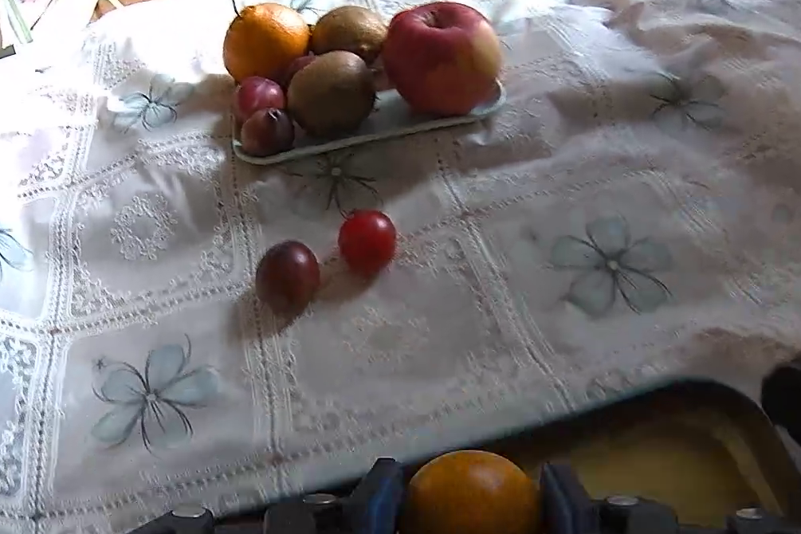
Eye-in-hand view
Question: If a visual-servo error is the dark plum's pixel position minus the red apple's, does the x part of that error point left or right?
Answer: Left

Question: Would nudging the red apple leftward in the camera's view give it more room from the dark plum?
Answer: No

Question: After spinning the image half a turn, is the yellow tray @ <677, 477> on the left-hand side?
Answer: Yes

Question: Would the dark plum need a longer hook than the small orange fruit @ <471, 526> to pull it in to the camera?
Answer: Yes

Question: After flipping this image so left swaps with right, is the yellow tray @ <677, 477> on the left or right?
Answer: Left

